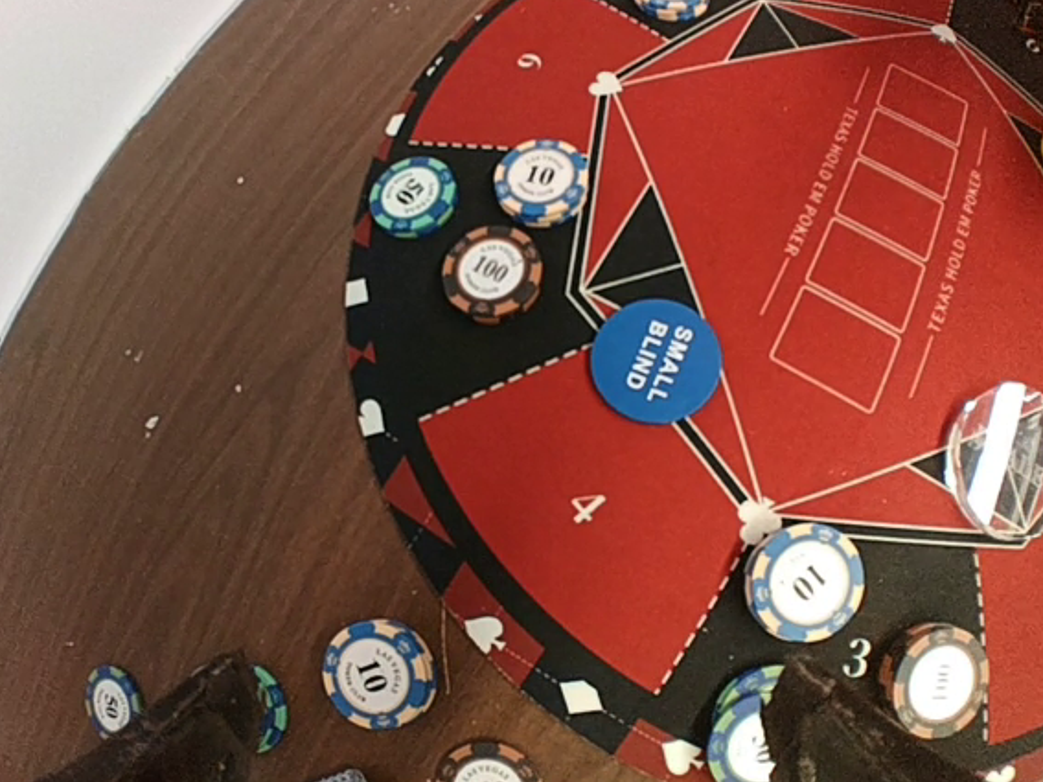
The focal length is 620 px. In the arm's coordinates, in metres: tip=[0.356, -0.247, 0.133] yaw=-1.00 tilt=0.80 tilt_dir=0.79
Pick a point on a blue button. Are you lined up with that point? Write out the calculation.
Blue button: at (655, 354)
Going straight down, the gripper lands at: (584, 646)
Error right in the image: about 0.029 m
Error up in the image: about 0.105 m
Image right, in the arm's axes = (cos(yaw), sin(yaw)) = (cos(-1.00), sin(-1.00)) = (0.540, -0.841)
Image up, in the arm's axes = (-sin(yaw), cos(yaw)) = (0.841, 0.540)
Move = error right * image right + error up * image up = 0.029 * (0.540, -0.841) + 0.105 * (0.841, 0.540) = (0.104, 0.032) m
Goal = tip + move = (0.356, -0.247) + (0.104, 0.032) = (0.460, -0.215) m
Length of the move = sqrt(0.104^2 + 0.032^2) = 0.109 m
Lined up (within 0.02 m)? 0.109 >= 0.02, so no
